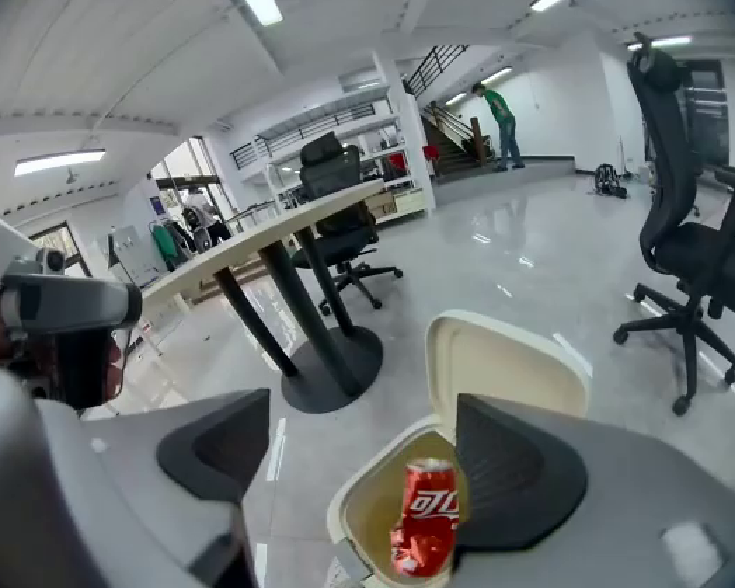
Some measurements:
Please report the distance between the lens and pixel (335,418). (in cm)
Maybe 78.6 centimeters.

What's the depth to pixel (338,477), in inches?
Maybe 22.8 inches.

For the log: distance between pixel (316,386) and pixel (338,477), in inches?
Roughly 17.3 inches.

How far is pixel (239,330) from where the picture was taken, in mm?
I'd say 1744 millimeters.

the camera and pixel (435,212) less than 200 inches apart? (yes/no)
yes

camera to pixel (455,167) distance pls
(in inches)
Around 179.4 inches.

